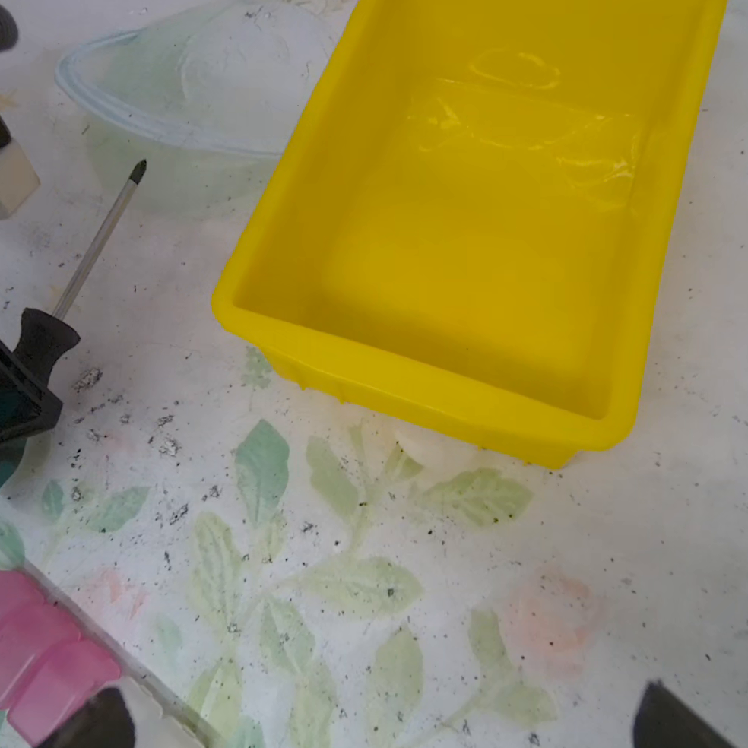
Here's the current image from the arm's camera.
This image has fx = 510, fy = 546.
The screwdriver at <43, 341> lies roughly 26 centimetres from the fingertips.
